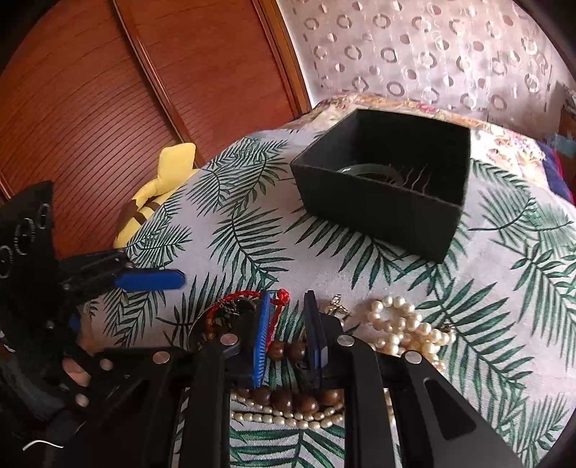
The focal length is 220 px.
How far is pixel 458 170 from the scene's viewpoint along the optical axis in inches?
6.06

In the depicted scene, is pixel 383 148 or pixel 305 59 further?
pixel 305 59

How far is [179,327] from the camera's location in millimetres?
168

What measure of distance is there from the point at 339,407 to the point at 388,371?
54mm

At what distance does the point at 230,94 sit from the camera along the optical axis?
2.741 ft

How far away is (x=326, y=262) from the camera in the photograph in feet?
0.55

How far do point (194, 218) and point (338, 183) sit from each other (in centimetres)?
19.6

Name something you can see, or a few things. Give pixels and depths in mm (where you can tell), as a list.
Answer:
- yellow soft toy (158,187): 534 mm
- green bangle (367,172)
- wooden wardrobe (108,108)

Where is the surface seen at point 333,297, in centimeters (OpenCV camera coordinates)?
(3.2, 3.7, 14.5)

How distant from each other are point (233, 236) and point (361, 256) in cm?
12.6

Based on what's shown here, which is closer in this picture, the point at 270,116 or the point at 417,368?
the point at 417,368

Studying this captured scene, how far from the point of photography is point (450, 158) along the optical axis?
160 millimetres

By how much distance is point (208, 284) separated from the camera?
18.9cm

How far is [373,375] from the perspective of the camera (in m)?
0.06

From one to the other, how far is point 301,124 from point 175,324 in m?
1.02

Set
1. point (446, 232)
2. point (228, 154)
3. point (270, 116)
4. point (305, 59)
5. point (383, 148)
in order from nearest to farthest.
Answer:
1. point (446, 232)
2. point (383, 148)
3. point (228, 154)
4. point (270, 116)
5. point (305, 59)

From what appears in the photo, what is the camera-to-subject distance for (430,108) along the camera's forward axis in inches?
34.25

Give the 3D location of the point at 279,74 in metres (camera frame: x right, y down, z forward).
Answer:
(-0.042, -0.947, 0.985)
